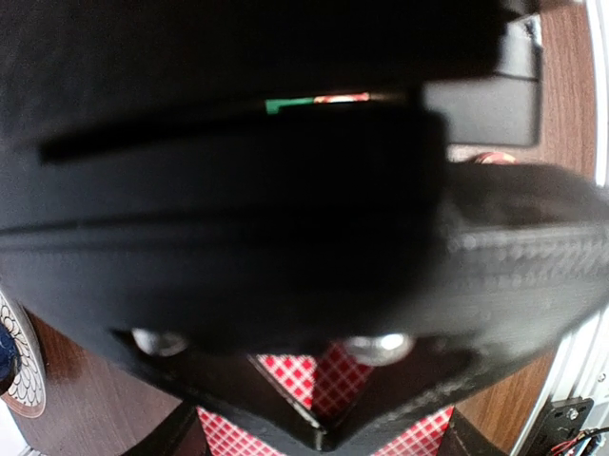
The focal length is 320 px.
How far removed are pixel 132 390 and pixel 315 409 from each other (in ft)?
0.910

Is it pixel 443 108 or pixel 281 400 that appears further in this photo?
pixel 281 400

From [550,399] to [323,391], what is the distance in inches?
11.80

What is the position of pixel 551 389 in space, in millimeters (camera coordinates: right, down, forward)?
(223, 143, 219)

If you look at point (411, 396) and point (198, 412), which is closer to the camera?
point (411, 396)

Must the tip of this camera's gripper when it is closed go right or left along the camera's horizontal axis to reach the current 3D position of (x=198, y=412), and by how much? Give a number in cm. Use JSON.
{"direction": "left", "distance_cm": 3.0}

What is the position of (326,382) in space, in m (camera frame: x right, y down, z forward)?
(0.003, 0.031, 0.064)

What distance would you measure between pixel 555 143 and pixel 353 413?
229 mm

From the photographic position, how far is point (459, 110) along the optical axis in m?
0.033

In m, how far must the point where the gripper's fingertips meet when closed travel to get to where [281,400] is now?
0.041

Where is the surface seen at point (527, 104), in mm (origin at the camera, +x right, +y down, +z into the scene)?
(27, -17, 32)

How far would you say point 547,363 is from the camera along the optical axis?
8.41 inches

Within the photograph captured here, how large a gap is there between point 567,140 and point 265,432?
0.836 ft

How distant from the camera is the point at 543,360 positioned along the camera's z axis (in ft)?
0.701

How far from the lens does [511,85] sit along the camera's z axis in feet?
0.102

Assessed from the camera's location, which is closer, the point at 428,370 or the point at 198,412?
the point at 428,370

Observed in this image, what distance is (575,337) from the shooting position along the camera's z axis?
20.6 centimetres

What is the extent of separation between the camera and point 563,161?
0.179 m

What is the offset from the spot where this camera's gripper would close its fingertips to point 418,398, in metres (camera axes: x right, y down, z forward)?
(0.015, -0.029, -0.051)

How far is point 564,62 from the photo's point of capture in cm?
16.2

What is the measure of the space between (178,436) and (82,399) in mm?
335

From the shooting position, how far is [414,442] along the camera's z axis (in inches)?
2.64

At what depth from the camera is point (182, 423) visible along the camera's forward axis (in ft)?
0.213

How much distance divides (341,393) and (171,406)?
0.857 feet
